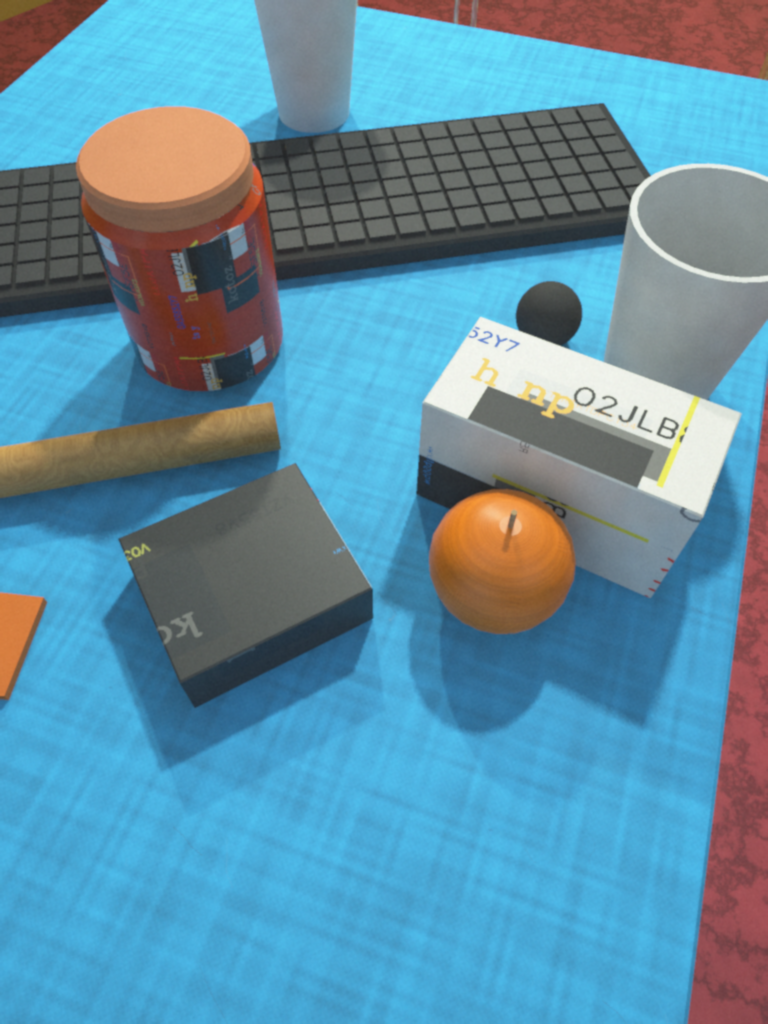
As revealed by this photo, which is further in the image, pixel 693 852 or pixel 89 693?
pixel 89 693

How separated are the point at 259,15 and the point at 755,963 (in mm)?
1189

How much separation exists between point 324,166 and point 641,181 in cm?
20.7

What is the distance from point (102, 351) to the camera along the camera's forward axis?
443 millimetres

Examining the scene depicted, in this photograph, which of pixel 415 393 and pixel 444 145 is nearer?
pixel 415 393

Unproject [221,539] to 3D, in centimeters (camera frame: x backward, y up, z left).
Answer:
(-34.0, -1.2, 7.1)

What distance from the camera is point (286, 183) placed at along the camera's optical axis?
50.2cm

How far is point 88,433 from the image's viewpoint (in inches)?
14.99

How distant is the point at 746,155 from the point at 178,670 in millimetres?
522

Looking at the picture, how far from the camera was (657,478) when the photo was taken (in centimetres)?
31.0

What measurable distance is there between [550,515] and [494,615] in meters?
0.05

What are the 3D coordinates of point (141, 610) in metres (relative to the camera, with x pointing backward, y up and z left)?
(-0.355, -0.045, 0.111)

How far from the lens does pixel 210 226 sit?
0.34m

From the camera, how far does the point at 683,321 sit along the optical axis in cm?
34.8

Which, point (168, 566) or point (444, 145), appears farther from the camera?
point (444, 145)

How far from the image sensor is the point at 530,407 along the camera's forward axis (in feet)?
1.08

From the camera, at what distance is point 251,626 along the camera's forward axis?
0.32 m

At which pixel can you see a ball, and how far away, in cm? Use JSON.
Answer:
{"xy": [550, 312], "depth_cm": 41.7}
